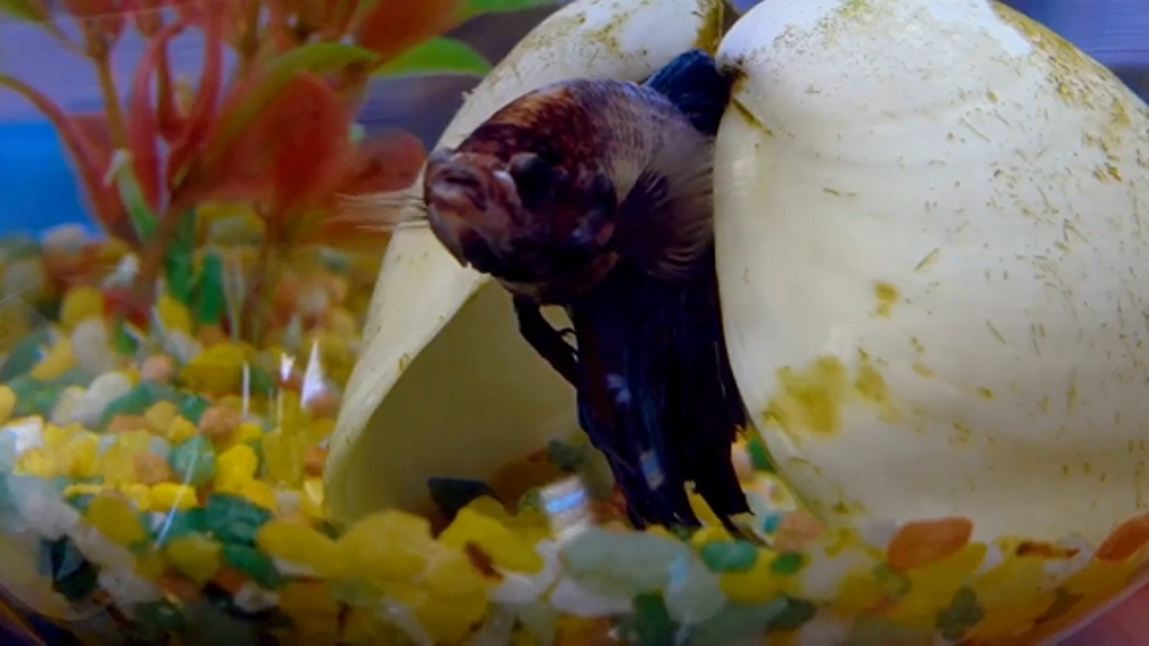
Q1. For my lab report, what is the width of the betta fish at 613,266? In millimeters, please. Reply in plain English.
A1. roughly 17mm

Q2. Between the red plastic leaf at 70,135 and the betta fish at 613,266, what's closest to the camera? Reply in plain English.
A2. The betta fish, I think.

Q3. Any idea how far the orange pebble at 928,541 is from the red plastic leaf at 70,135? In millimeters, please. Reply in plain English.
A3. I'd say 87mm.

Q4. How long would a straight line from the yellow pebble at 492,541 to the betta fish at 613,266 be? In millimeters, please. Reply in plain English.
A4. Looks like 25mm.

